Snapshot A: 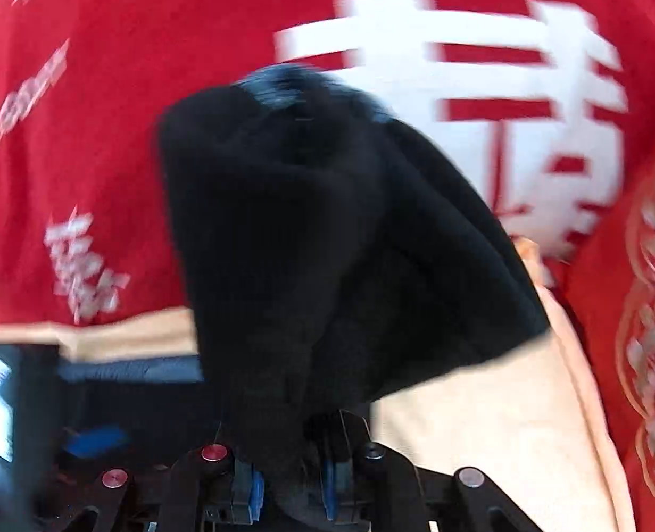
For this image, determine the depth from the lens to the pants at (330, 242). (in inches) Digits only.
3.6

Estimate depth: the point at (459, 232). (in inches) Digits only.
4.3

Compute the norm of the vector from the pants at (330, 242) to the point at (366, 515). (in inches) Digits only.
2.8

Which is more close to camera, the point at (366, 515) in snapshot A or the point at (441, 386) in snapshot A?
point at (366, 515) in snapshot A

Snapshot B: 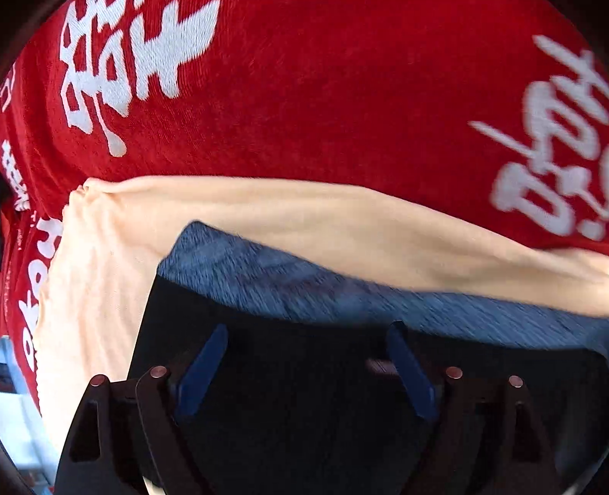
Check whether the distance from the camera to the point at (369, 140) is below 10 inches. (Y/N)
Y.

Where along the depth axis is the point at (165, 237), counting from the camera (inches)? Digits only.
8.0

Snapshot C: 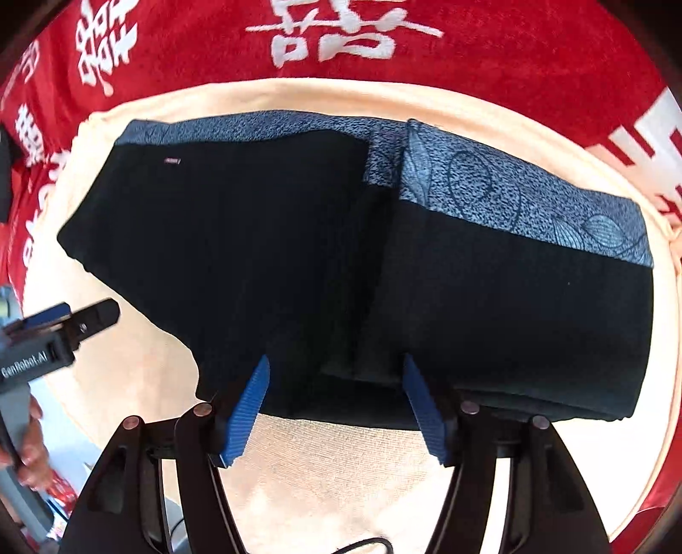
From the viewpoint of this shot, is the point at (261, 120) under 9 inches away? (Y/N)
Y.

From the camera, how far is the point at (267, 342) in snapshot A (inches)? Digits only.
3.0

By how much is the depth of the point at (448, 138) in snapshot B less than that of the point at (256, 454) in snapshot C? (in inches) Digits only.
1.6

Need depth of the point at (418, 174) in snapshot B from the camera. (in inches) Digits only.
4.8

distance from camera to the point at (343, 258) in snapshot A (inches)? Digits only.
3.7

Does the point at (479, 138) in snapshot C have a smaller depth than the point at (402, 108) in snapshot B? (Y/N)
N.

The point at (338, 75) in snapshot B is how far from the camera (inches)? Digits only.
3.7

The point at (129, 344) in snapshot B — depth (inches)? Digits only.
6.8

